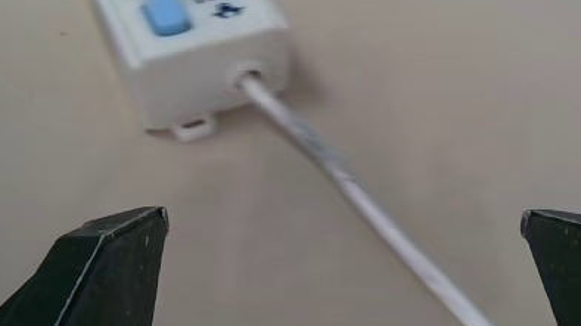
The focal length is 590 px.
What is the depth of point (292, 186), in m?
0.208
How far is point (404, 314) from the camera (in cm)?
17.5
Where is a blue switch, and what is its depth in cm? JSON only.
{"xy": [165, 15], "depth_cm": 19.6}
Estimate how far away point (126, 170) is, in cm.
20.6
